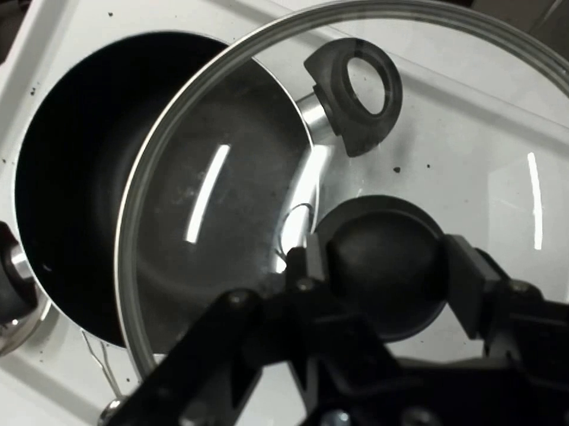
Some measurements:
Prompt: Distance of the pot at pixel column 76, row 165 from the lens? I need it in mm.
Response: around 417 mm

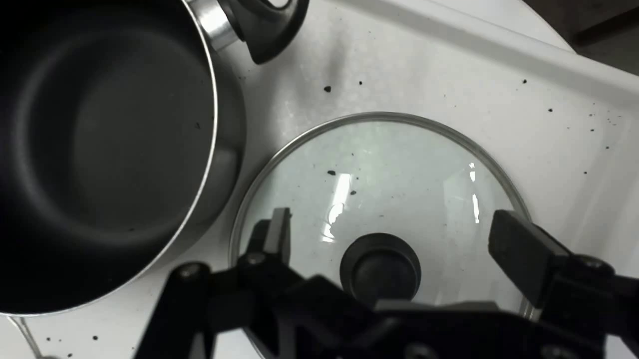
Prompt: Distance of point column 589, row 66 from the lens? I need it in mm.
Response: around 269 mm

